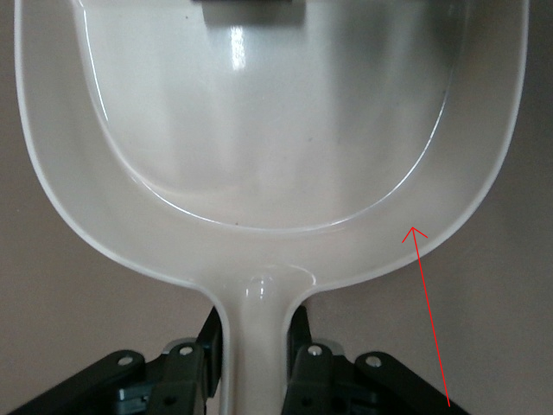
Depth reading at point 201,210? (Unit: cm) The estimated depth of point 201,210 from the camera is 20.1 cm.
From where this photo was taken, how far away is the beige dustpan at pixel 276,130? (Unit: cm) The beige dustpan at pixel 276,130 has a depth from the camera of 19.8 cm.
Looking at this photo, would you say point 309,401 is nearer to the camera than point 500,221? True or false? True.
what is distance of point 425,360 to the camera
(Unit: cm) From the viewpoint of this photo, point 425,360 is 20.8 cm away.
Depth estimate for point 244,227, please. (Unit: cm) Judging by eye, point 244,227 is 19.9 cm from the camera.
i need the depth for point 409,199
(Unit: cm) In camera coordinates, point 409,199 has a depth of 18.2 cm.
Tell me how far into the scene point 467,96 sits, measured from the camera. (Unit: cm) Looking through the camera, point 467,96 is about 17.8 cm away.
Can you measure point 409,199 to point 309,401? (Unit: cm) Between point 409,199 and point 309,401, the distance is 12.8 cm.
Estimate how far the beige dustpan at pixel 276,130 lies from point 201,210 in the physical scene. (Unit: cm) The distance of point 201,210 from the beige dustpan at pixel 276,130 is about 6.5 cm.
